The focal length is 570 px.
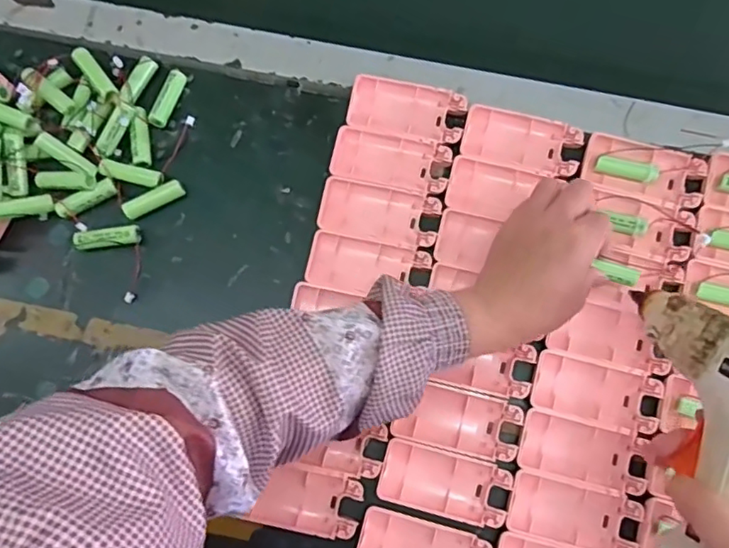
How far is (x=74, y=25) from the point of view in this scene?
0.519m

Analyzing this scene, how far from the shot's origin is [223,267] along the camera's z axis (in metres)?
0.466

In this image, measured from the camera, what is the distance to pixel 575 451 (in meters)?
0.425

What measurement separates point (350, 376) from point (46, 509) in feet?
0.536

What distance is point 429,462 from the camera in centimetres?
41.9

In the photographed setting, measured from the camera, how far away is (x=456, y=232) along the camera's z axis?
45.2 centimetres

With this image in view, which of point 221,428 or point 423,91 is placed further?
point 423,91

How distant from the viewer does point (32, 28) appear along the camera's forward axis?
523mm

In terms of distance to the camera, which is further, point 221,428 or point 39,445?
point 221,428

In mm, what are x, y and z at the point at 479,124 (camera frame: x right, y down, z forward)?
(94, -122, 470)

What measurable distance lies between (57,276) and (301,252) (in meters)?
0.198

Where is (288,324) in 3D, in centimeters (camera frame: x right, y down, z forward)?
(-4.4, 2.9, 33.4)

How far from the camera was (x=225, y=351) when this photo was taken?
30.5cm

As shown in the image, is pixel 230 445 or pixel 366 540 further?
pixel 366 540

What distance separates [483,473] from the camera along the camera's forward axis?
423 millimetres

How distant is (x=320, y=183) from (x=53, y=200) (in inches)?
8.52

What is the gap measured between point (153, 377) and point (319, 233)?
0.203 meters

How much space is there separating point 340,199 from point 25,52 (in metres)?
0.313

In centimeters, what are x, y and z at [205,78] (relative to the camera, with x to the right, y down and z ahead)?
(-13.7, -16.9, 50.5)

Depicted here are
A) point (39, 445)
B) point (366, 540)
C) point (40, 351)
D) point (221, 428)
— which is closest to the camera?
point (39, 445)

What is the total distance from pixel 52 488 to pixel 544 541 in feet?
1.070

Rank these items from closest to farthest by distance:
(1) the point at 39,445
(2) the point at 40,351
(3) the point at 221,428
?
(1) the point at 39,445
(3) the point at 221,428
(2) the point at 40,351

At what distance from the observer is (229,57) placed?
50.6 cm
